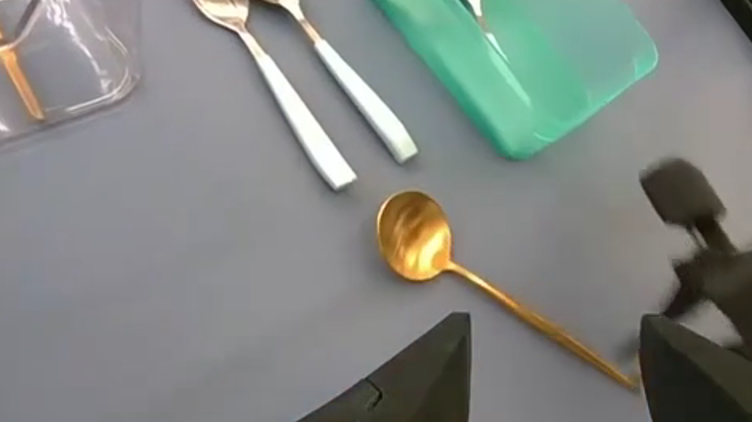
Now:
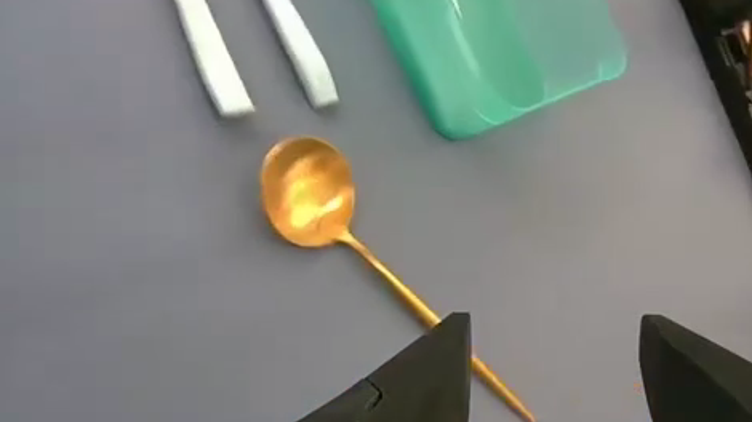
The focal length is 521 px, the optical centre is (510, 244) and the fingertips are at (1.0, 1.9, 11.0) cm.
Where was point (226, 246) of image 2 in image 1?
[358, 293]
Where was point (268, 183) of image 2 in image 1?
[383, 236]
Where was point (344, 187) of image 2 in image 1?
[440, 225]
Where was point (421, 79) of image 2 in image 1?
[481, 117]
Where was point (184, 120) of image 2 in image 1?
[303, 198]
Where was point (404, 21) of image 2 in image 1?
[453, 71]
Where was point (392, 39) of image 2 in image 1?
[448, 87]
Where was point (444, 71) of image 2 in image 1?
[498, 106]
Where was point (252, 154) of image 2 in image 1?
[362, 214]
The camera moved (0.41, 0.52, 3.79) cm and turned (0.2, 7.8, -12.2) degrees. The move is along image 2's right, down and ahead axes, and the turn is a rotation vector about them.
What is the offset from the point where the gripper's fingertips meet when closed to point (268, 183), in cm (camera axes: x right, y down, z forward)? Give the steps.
In image 1: (383, 236)
Lens distortion: small
Without the rotation = (383, 236) rotated by (-0.2, -7.8, 12.2) degrees = (310, 202)
Disparity in x = 310 - 268 = 42 px
Pixels from centre = 310 - 510 = -200 px
Depth = (focal length · move right - pixels from centre · move ahead) / disparity = (521 · 0.41 - (-200) · 3.79) / 42 = (213.61 - (-758)) / 42 = 971.61 / 42 = 23.1 cm
Right of the camera = (x - centre x) · depth / focal length = (268 - 510) · 23.1 / 521 = -10.7 cm
Down from the camera = (y - centre y) · depth / focal length = (183 - 244) · 23.1 / 521 = -2.7 cm
Offset = (right, down, depth) - fingertips = (-10.7, -2.7, 23.1) - (1.0, 1.9, 11.0) = (-11.7, -4.6, 12.1) cm
If I closed now, would that point be between the fingertips? no
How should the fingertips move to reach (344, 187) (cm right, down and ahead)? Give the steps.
In image 1: (440, 225)
Lens distortion: small
Without the rotation = (440, 225) rotated by (-0.2, -7.8, 12.2) degrees = (372, 204)
Disparity in x = 372 - 344 = 28 px
Pixels from centre = 372 - 510 = -138 px
Depth = (focal length · move right - pixels from centre · move ahead) / disparity = (521 · 0.41 - (-138) · 3.79) / 28 = (213.61 - (-523.02)) / 28 = 736.63 / 28 = 26.3 cm
Right of the camera = (x - centre x) · depth / focal length = (344 - 510) · 26.3 / 521 = -8.4 cm
Down from the camera = (y - centre y) · depth / focal length = (187 - 244) · 26.3 / 521 = -2.9 cm
Offset = (right, down, depth) - fingertips = (-8.4, -2.9, 26.3) - (1.0, 1.9, 11.0) = (-9.4, -4.8, 15.3) cm
If I closed now, would that point be between the fingertips? no
